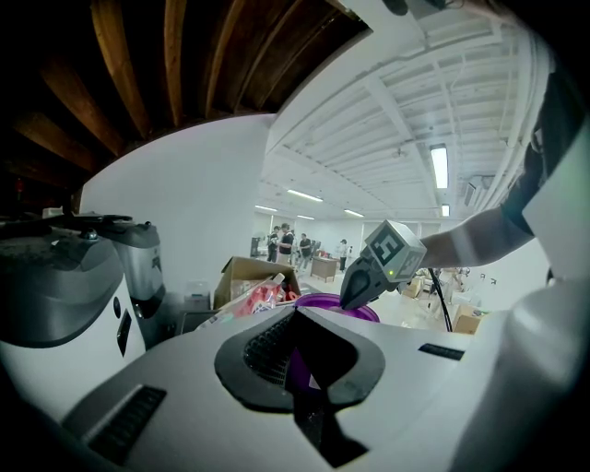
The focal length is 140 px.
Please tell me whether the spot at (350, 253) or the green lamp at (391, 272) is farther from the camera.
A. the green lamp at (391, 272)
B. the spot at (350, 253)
B
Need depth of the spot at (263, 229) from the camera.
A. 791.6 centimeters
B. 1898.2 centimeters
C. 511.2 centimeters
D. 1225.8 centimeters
C
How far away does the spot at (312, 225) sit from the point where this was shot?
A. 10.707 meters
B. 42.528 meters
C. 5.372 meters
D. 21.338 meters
C
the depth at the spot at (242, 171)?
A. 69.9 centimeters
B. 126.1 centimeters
B
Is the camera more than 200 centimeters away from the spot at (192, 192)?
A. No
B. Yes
A
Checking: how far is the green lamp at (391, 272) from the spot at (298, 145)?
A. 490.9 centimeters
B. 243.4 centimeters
B
